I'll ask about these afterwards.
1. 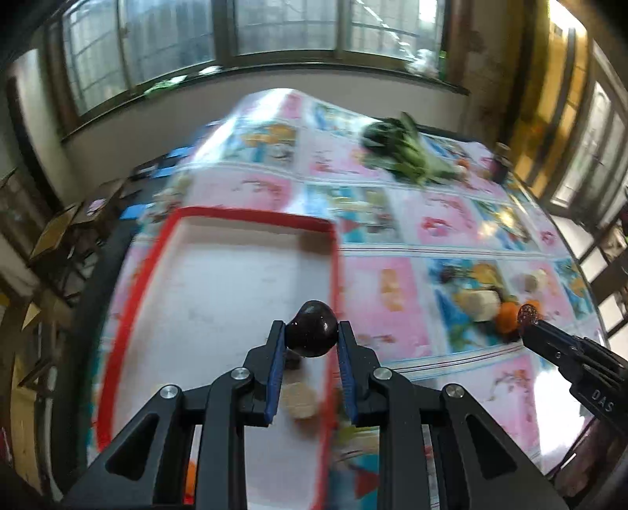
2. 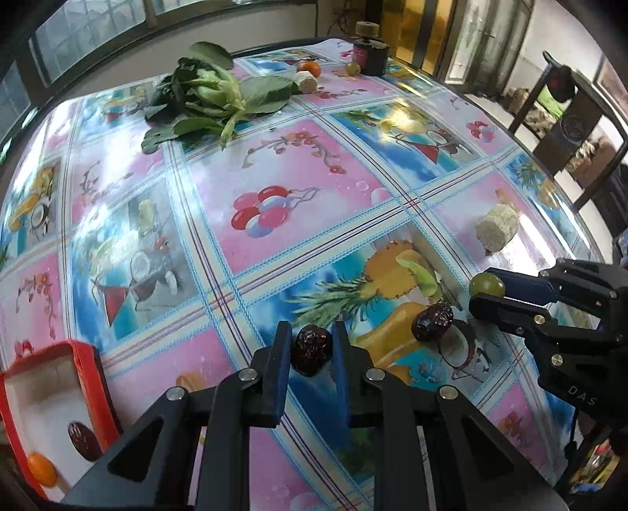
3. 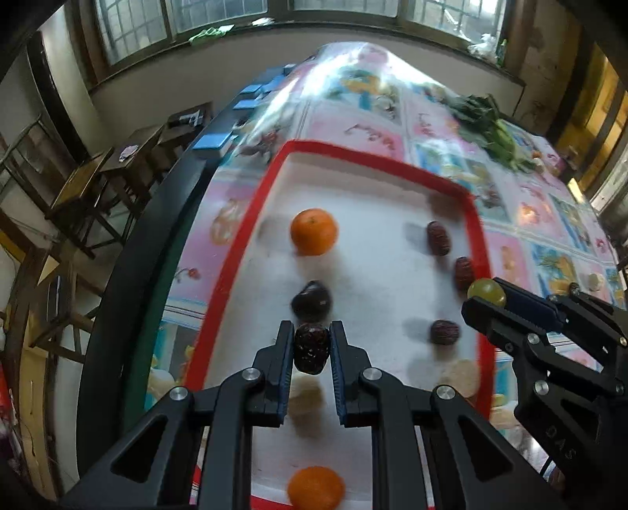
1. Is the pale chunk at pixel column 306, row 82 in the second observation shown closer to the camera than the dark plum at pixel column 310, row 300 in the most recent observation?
no
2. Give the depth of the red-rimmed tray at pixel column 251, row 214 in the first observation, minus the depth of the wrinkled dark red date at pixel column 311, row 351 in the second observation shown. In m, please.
0.161m
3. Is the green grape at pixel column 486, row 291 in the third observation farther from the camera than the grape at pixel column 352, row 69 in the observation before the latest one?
no
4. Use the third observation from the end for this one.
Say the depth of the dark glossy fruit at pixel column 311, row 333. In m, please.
0.112m
